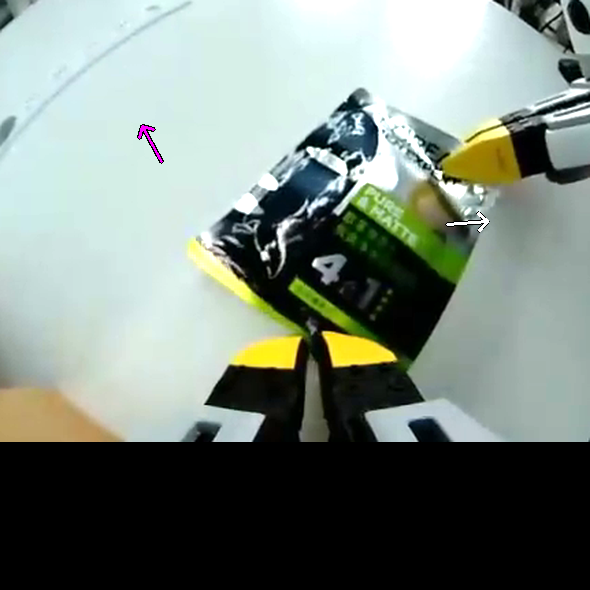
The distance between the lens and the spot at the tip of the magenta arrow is 170 mm.
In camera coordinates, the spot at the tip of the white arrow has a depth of 154 mm.
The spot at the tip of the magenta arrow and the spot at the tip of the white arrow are 235 mm apart.
